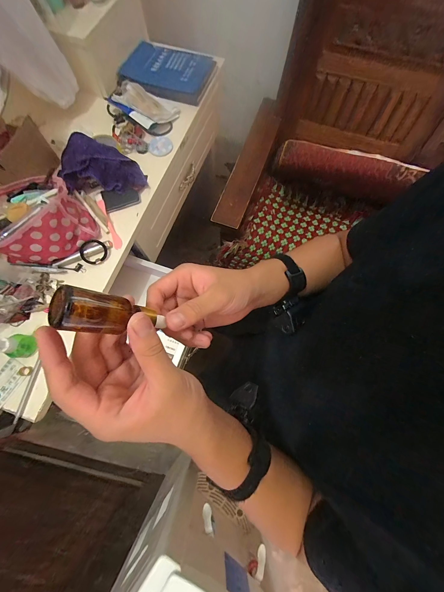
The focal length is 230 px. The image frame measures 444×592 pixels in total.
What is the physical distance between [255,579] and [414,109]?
1.42 m

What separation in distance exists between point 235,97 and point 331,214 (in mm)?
713

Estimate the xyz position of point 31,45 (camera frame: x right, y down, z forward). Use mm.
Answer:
(-407, -536, 494)

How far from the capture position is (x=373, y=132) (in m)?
0.91

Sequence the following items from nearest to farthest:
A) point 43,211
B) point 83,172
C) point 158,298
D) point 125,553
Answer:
point 158,298 < point 43,211 < point 83,172 < point 125,553

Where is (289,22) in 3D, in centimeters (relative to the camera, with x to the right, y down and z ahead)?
(24.1, -98.3, 83.1)

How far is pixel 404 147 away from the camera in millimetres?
964

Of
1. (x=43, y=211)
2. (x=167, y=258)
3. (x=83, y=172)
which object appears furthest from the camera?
(x=167, y=258)

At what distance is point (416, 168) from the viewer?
0.58 metres

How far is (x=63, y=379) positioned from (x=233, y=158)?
4.380ft

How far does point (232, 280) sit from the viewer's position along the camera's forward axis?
245 mm

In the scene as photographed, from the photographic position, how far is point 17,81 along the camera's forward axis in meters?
0.52

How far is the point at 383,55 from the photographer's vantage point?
0.69 metres

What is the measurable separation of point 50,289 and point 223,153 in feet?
3.51

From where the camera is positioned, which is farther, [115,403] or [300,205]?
[300,205]

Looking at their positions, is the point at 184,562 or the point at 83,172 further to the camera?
the point at 83,172

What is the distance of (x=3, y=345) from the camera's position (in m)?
0.41

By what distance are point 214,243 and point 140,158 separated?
2.465ft

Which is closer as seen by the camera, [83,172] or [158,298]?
[158,298]

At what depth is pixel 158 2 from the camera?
2.720 feet

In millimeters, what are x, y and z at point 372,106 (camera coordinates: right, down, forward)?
(536, -673, 824)

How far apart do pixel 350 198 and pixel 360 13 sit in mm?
473

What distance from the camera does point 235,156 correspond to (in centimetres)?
120.1
